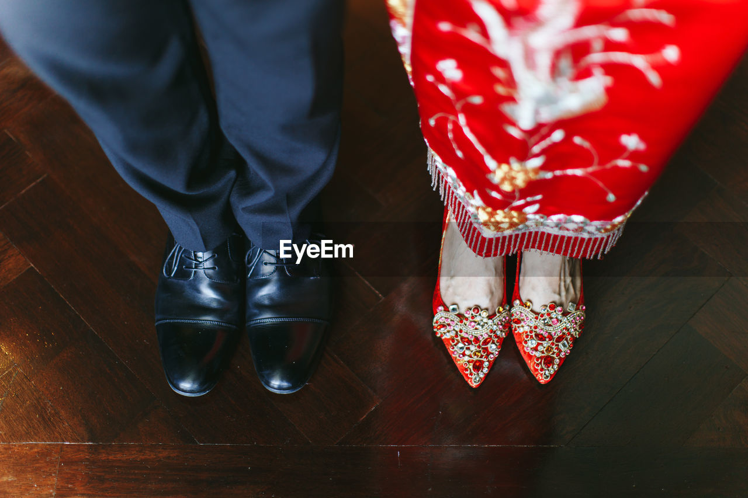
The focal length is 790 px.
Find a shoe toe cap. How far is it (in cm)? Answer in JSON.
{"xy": [286, 352], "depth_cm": 91.8}
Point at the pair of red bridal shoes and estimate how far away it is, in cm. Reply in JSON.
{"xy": [494, 327], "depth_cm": 94.2}
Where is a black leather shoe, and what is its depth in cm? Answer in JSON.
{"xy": [199, 313], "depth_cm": 92.9}
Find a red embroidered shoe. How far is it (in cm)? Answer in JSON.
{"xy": [470, 330], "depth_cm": 93.8}
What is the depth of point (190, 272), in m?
0.923
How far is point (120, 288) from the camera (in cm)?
98.9
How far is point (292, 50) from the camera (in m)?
0.671
